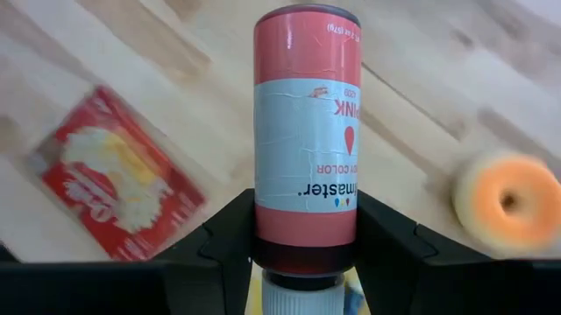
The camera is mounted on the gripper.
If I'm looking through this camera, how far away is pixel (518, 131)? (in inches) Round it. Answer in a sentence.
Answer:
From the viewpoint of this photo, pixel (518, 131) is 11 in away.
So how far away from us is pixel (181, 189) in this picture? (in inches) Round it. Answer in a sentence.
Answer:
The camera sees pixel (181, 189) at a depth of 10 in.
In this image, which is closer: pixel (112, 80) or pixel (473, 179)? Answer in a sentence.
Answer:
Between pixel (112, 80) and pixel (473, 179), the one closer to the camera is pixel (473, 179).
